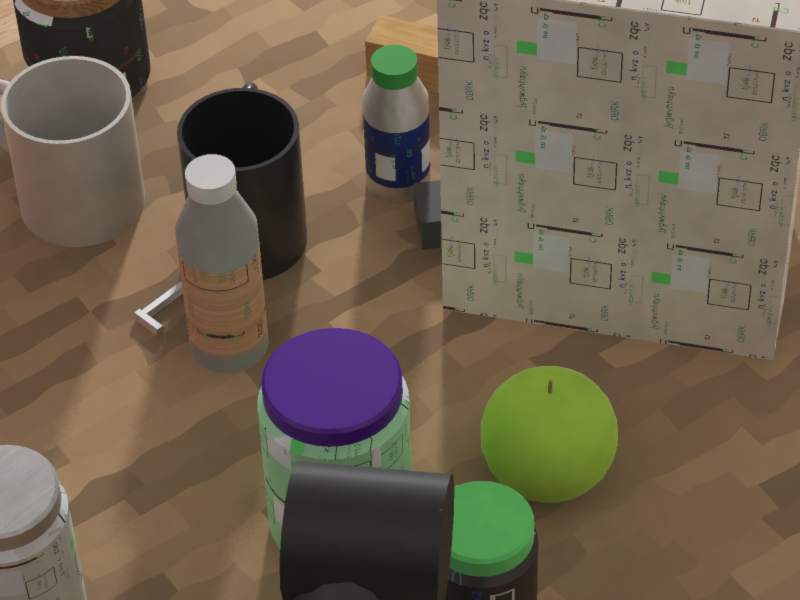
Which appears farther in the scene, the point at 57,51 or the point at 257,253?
the point at 57,51

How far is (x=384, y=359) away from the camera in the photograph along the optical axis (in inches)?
56.10

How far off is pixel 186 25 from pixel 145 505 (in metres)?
0.446

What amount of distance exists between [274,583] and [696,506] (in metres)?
0.259

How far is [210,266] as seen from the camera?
1.527 m

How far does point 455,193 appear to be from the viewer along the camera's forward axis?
1.550 m

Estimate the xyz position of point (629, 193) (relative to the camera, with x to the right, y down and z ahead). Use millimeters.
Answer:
(139, -64, 1516)

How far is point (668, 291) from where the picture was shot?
1.569m

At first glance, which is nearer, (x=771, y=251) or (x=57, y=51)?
(x=771, y=251)

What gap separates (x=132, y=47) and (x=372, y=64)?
0.667ft

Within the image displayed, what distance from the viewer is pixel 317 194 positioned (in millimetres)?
1707

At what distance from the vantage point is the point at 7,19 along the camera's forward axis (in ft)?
10.312

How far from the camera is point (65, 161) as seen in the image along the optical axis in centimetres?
162.1

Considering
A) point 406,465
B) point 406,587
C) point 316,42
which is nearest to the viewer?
point 406,587

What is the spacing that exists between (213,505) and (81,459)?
9.2cm

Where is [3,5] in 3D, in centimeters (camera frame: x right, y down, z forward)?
(-50.0, -37.1, 316.2)

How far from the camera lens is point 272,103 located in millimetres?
1629
